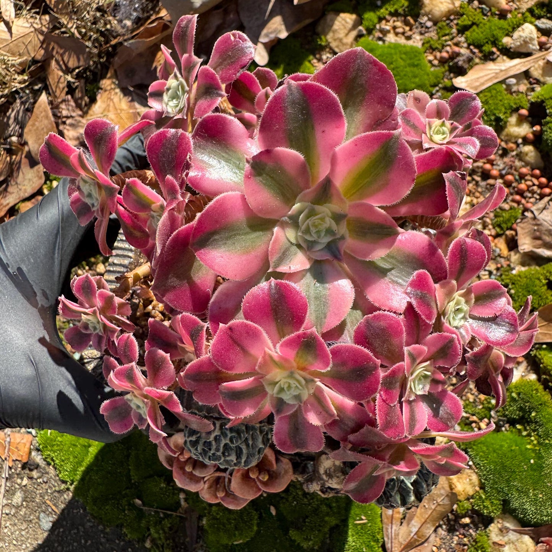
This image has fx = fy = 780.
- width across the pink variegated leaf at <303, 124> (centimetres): 3.8
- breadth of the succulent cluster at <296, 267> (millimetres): 205
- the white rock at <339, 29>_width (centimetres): 2.8
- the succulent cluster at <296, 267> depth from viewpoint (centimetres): 31.7
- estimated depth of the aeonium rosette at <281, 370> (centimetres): 31.6
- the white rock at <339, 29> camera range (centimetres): 56.9
